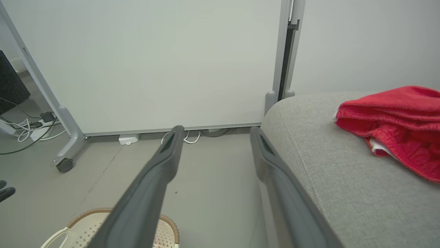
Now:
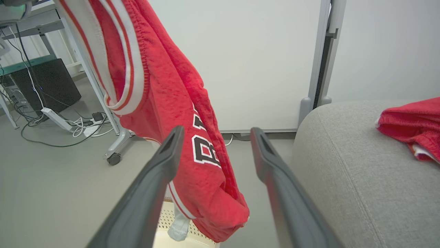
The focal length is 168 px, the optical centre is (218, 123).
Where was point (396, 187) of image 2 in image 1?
[354, 188]
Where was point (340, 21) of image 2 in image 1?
[301, 12]
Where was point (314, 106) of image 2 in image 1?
[278, 100]
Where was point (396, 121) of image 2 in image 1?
[354, 114]
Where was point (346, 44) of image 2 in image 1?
[308, 37]
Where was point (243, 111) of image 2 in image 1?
[208, 107]
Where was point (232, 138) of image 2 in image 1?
[199, 135]
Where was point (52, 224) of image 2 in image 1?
out of view
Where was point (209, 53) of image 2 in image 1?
[167, 43]
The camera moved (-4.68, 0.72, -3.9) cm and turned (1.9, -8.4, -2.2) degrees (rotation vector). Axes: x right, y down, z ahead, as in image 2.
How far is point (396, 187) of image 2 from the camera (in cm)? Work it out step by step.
Same point in image 1: (354, 188)
Lens distortion: too large to triangulate
Depth ≈ 21.2 cm
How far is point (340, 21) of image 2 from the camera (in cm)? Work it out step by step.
Same point in image 1: (301, 12)
Lens distortion: too large to triangulate
Depth ≈ 53.7 cm
